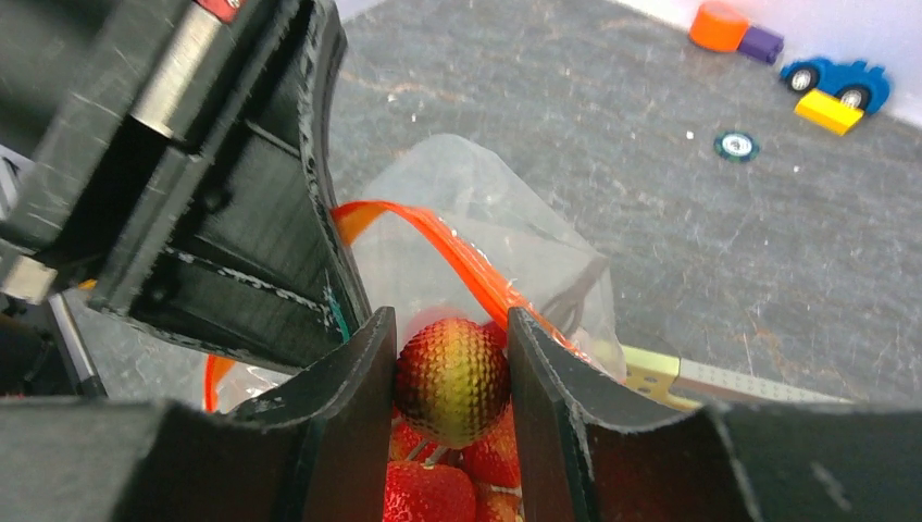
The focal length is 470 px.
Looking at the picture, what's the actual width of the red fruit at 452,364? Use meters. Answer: 0.033
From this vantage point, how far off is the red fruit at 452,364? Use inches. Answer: 5.0
